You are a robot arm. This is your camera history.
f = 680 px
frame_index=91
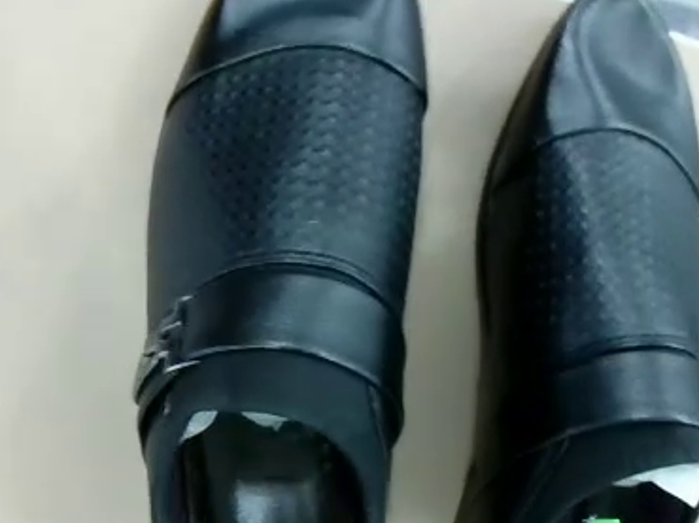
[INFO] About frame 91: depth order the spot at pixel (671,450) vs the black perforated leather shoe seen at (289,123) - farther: the black perforated leather shoe seen at (289,123)
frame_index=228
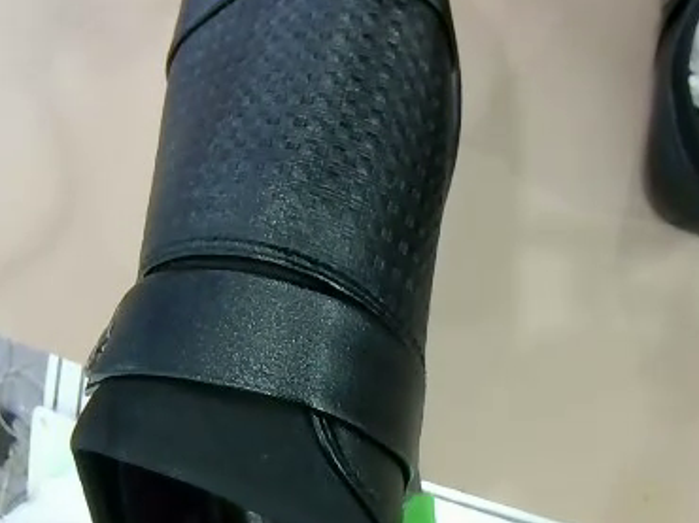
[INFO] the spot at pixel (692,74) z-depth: 11.7 in
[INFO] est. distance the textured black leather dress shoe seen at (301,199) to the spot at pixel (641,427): 12.1 in
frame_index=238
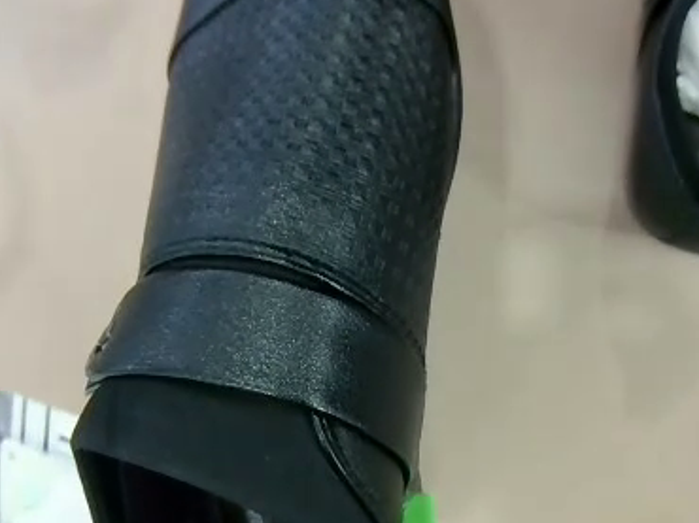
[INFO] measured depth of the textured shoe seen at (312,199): 5.0 in
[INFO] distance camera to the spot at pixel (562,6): 13.1 in
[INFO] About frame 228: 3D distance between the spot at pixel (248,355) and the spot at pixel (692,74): 11.1 in
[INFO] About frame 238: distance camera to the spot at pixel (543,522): 13.5 in
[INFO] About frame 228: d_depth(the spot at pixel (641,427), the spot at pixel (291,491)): 9.8 in
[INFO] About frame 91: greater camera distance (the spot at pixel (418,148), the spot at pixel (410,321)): the spot at pixel (410,321)
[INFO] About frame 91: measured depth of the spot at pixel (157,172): 8.7 in
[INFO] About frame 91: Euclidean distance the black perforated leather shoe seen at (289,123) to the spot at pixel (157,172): 2.1 in
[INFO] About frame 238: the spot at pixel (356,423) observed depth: 4.5 in
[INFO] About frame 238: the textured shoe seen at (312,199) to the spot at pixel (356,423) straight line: 1.7 in
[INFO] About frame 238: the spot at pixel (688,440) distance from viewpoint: 12.7 in
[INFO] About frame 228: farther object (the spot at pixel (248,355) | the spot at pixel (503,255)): the spot at pixel (503,255)
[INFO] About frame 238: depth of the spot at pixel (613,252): 13.0 in
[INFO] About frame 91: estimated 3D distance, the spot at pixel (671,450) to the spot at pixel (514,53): 6.3 in
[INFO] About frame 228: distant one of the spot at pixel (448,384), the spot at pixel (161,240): the spot at pixel (448,384)
